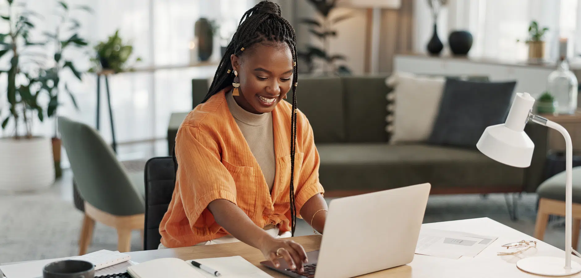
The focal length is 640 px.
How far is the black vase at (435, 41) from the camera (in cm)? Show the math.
Endpoints: (436, 25), (427, 52)
Real size ≈ 23.4 cm
Apparent size = √((436 − 427)² + (52 − 25)²) = 28 px
Distance from the camera = focal length × real size ÷ apparent size = 640 × 23.4 ÷ 28 = 534.9 cm
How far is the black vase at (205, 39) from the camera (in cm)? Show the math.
Endpoints: (202, 17), (205, 61)
Real size ≈ 36.0 cm
Apparent size = √((205 − 202)² + (61 − 17)²) = 44 px
Distance from the camera = focal length × real size ÷ apparent size = 640 × 36.0 ÷ 44 = 523.6 cm
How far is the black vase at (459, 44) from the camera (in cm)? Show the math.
Endpoints: (460, 30), (460, 56)
Real size ≈ 20.4 cm
Apparent size = 56 − 30 = 26 px
Distance from the camera = focal length × real size ÷ apparent size = 640 × 20.4 ÷ 26 = 502.2 cm
